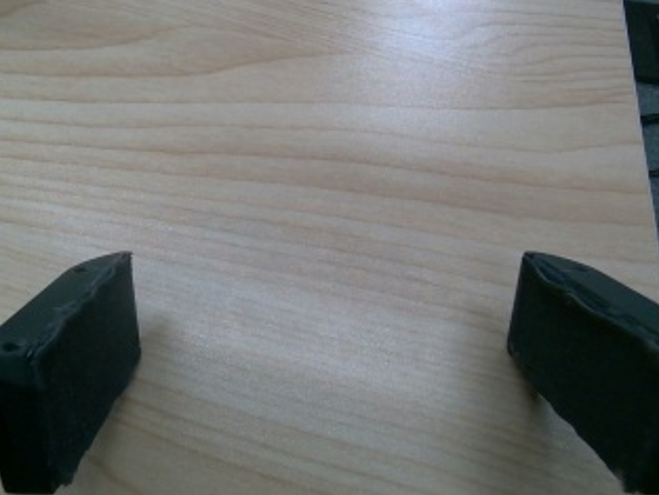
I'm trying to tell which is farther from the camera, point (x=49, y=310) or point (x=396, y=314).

point (x=396, y=314)

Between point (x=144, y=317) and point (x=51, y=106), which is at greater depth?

point (x=51, y=106)

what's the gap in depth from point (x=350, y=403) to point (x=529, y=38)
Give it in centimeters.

roughly 6.2 cm

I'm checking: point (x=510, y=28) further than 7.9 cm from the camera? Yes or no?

yes

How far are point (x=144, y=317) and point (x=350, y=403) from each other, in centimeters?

roughly 5.0 cm

